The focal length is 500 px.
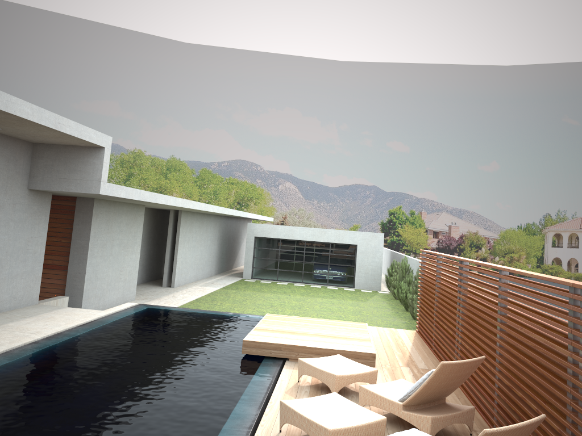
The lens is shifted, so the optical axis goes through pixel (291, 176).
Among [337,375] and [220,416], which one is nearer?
[220,416]

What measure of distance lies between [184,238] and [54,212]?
24.8ft

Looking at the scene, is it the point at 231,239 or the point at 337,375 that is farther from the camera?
the point at 231,239

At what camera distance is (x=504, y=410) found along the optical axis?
17.0ft

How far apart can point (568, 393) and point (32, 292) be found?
9864 mm

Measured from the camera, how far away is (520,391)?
4724mm

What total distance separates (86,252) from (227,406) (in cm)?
827

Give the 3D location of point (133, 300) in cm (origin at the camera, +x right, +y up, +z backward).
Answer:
(-485, -384, -1543)

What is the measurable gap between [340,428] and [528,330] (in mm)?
1912

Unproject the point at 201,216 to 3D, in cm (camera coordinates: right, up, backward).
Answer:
(-398, -181, -2231)

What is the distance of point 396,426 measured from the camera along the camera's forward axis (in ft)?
17.3

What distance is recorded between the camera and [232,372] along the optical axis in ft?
22.1

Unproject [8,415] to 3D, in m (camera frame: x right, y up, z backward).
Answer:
(-2.69, -2.29, -4.80)

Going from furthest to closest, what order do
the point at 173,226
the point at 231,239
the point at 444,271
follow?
the point at 231,239, the point at 173,226, the point at 444,271

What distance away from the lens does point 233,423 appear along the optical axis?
16.5 feet

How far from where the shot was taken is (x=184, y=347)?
25.9ft

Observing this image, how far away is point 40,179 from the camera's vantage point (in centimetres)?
989

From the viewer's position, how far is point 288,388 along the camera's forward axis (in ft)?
20.6

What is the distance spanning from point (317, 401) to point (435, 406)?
132cm

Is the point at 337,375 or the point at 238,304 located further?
the point at 238,304

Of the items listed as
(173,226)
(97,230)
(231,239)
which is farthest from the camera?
(231,239)

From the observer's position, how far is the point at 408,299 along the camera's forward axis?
17.8 metres

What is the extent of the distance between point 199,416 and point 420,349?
5117 mm
